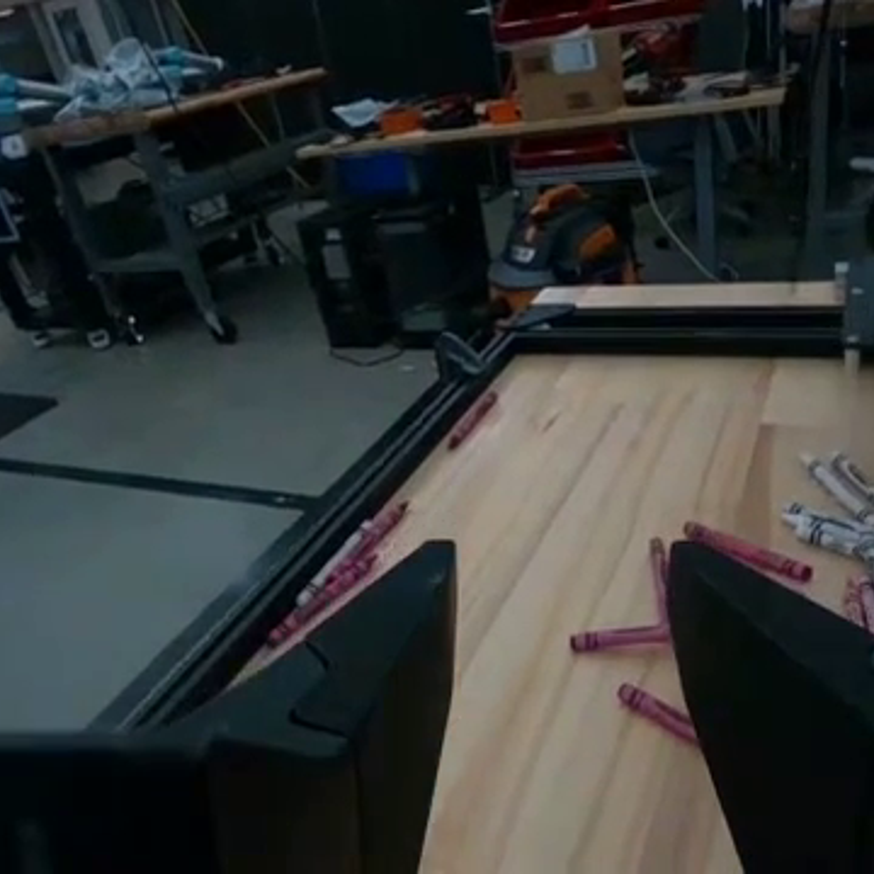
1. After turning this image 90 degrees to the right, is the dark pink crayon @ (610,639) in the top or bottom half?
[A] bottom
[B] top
[A] bottom
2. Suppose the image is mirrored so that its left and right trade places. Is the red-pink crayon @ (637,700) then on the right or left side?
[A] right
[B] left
[B] left
